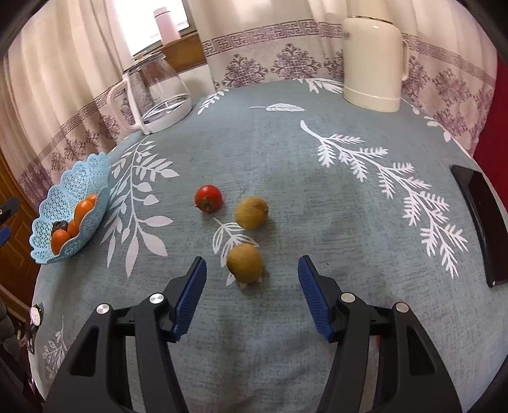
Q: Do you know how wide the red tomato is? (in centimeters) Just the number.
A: 2.7
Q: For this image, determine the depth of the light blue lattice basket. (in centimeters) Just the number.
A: 27.0
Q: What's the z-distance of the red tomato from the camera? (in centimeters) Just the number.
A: 17.7
